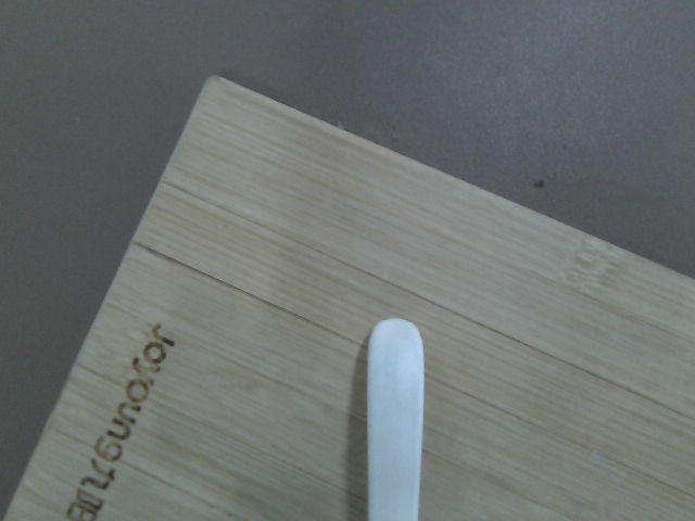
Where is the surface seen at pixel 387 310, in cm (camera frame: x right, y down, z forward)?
(1.3, 1.7, 16.5)

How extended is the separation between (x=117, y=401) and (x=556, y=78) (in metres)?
0.191

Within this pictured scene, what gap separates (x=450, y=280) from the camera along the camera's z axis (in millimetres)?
165

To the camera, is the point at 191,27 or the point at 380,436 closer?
the point at 380,436

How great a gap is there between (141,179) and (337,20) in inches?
3.69

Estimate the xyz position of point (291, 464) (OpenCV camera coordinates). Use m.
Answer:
(-0.019, 0.067, 0.163)

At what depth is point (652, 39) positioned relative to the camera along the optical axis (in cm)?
18.3

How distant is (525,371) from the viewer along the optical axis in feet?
0.533

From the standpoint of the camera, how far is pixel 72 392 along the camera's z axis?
167 millimetres

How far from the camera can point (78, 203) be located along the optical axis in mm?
186

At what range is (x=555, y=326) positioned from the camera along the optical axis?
163 millimetres

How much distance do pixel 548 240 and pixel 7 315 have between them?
0.638ft

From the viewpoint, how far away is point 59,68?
7.45 inches

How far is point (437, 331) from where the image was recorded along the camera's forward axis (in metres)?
0.164

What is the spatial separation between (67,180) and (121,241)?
3.1cm

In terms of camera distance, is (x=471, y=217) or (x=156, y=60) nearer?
(x=471, y=217)

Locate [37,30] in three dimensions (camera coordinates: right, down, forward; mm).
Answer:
(-119, -87, 190)

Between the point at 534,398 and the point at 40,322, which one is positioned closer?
the point at 534,398

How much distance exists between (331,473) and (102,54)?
173 mm

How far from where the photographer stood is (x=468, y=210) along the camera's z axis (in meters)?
0.166

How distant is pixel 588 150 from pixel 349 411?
4.95 inches
